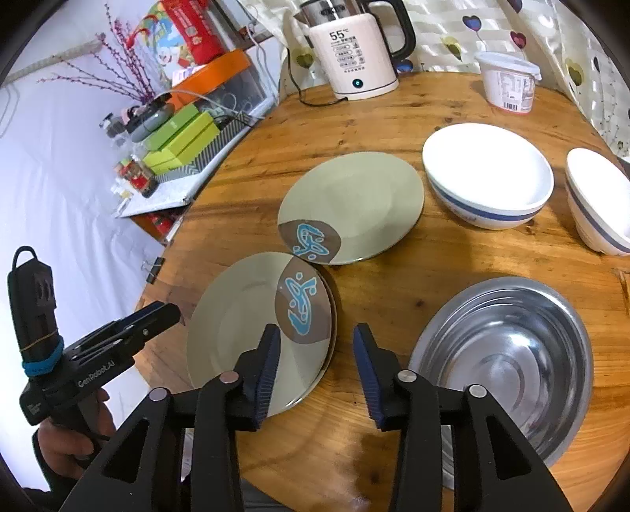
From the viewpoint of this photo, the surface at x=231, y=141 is 21.3 in away.
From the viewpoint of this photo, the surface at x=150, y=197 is 24.4 in away.
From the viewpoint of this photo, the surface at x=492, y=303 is 4.7 in away.
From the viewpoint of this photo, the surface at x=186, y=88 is 18.3 in away.
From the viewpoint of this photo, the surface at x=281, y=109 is 20.3 in away.
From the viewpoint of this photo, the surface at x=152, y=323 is 6.4 in away.
